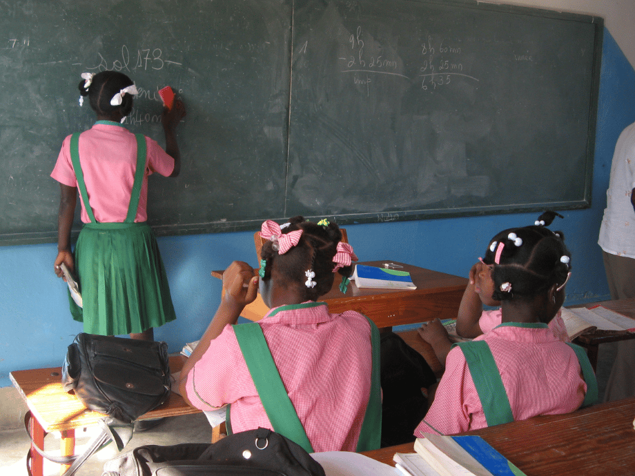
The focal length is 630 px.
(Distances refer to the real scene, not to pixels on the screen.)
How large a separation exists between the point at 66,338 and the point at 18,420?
0.41m

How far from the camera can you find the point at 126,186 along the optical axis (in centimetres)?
266

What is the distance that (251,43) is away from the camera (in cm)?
322

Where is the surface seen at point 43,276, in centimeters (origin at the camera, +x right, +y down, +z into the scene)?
(-128, 18, 293)

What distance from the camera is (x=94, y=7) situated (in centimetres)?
281

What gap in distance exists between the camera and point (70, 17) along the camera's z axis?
2773mm

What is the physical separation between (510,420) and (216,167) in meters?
2.24

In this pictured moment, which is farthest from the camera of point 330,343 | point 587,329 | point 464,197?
point 464,197

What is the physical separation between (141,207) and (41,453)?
1164 mm

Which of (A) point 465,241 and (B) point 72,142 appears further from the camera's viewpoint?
(A) point 465,241

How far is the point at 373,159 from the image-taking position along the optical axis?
3785 millimetres

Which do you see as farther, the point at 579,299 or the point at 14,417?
the point at 579,299

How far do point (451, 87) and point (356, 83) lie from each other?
0.70 meters

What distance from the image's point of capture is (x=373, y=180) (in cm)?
381

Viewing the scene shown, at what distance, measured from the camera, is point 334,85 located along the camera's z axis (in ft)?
11.6

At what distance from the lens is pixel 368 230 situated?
12.6ft

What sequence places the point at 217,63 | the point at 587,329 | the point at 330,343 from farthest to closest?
1. the point at 217,63
2. the point at 587,329
3. the point at 330,343

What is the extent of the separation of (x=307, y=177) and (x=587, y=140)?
7.43ft

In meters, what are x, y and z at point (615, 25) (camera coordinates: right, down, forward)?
(2.14, -1.52, 4.51)

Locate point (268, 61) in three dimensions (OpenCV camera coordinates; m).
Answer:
(-0.26, -0.93, 3.29)

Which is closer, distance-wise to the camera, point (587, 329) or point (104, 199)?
point (587, 329)

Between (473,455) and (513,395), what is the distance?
285mm

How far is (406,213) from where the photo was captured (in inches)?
155
